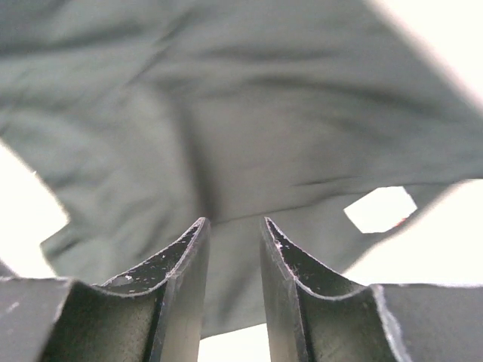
Measure the gap from the fingertips to the black fabric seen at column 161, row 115.

roughly 13.8 cm

